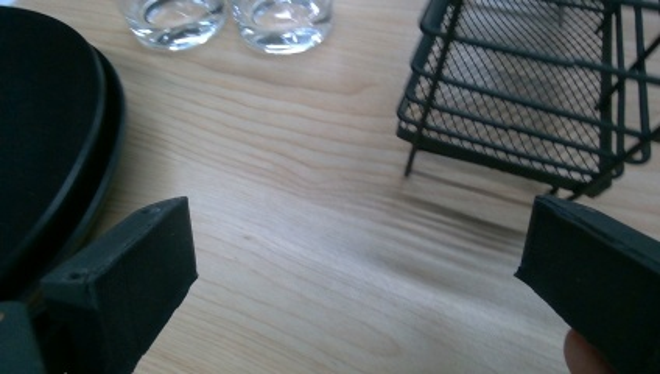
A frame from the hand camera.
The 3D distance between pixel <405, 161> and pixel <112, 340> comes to 0.140 meters.
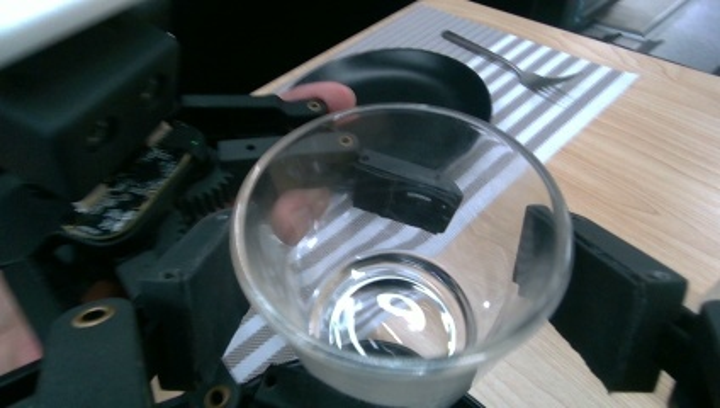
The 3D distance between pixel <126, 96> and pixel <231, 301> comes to 0.060 meters.
